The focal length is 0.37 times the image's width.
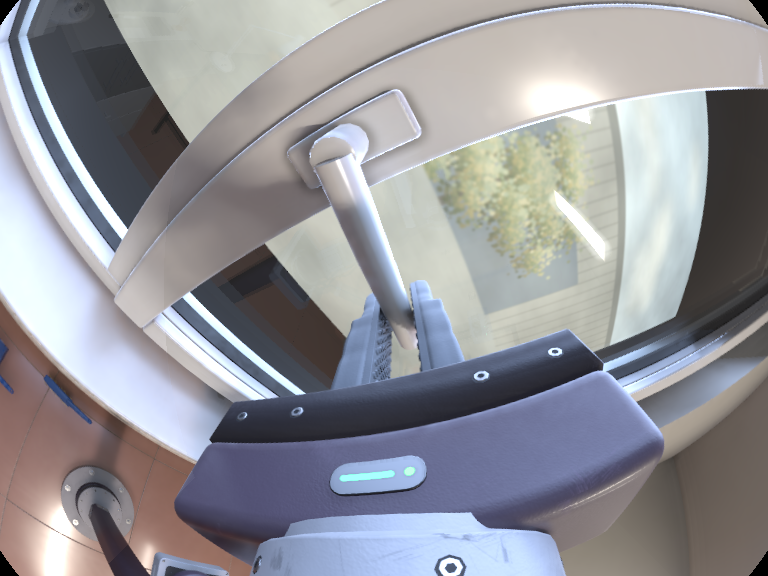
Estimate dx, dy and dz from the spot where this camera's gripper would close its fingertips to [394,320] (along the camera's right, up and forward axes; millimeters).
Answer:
(-5, -8, -31)

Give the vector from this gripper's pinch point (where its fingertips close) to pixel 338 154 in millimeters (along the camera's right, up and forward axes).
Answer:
(-29, 62, -85)

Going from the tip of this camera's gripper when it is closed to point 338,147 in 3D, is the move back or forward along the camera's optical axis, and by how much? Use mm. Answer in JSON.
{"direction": "back", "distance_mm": 87}

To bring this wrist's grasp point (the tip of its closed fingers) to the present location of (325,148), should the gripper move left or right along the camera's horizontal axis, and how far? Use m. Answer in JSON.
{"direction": "left", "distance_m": 0.034}

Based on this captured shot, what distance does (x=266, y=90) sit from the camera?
13.3 centimetres

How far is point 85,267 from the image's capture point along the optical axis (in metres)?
0.249

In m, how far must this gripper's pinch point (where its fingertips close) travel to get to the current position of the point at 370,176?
0.083

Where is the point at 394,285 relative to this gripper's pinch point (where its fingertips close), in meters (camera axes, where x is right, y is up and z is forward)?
(-0.006, 0.011, -0.047)

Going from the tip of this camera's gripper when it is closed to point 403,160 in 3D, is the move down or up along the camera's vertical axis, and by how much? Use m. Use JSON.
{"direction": "up", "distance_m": 0.079}

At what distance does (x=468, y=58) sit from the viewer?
0.330ft

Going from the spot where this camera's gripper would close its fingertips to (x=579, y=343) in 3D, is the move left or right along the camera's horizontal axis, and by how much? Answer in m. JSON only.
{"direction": "right", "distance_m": 0.040}

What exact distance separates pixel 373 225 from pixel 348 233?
0.037ft

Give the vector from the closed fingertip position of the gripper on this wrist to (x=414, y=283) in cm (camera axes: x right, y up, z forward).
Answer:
(0.8, 1.3, -0.9)

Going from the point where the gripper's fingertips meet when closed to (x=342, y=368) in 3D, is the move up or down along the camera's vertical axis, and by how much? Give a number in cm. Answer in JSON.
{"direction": "down", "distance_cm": 2.2}

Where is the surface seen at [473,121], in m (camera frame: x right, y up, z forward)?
(0.046, 0.086, 0.123)

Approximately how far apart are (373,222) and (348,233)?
12 millimetres

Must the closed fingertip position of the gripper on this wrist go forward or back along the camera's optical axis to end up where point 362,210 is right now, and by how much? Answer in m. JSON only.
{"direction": "back", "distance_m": 0.074}

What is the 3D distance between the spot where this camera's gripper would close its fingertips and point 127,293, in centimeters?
33.6

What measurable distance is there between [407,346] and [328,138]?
12.5cm

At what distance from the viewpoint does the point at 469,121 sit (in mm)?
123
